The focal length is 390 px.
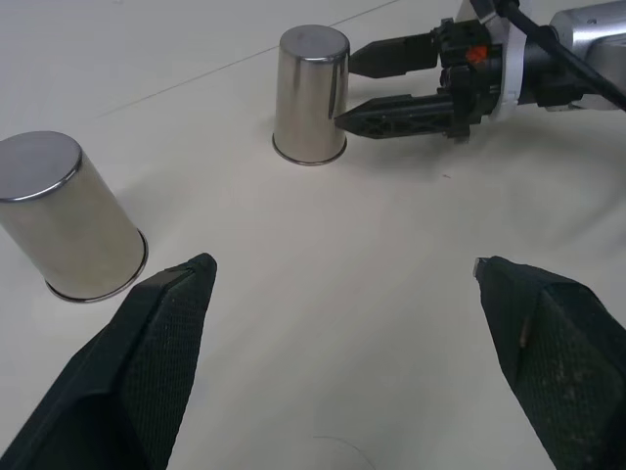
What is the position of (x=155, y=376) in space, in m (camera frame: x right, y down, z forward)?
(-0.027, 0.024, 0.066)

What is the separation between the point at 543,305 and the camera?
72mm

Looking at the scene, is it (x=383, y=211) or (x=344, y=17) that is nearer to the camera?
(x=383, y=211)

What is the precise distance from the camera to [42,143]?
7.35 inches

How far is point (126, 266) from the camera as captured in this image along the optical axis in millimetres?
227

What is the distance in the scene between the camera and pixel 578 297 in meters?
0.070

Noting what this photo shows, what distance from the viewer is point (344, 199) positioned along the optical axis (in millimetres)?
271

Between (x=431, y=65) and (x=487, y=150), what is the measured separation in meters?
0.079

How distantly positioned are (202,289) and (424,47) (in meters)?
0.270

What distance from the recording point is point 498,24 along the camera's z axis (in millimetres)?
231

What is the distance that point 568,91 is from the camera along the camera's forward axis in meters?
0.235

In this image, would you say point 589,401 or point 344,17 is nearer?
point 589,401

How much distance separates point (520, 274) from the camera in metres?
0.082

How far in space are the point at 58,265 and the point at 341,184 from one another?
0.594 ft

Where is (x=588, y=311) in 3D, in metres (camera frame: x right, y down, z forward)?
(0.048, 0.013, 0.067)

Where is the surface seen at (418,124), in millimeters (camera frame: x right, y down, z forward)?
(65, -70, 240)

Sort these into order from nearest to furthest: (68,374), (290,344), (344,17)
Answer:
(68,374), (290,344), (344,17)

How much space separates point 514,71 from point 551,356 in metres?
0.211

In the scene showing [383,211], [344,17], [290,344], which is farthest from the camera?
[344,17]

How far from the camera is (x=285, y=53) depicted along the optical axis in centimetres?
24.0

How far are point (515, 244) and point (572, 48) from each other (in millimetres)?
122

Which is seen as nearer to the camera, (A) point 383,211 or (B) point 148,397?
(B) point 148,397

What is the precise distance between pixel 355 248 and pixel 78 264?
6.23 inches
